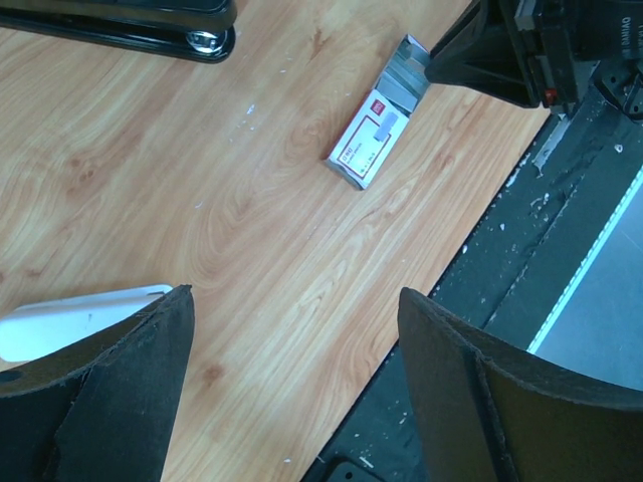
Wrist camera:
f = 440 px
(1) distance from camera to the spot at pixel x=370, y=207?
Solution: Around 35.6 centimetres.
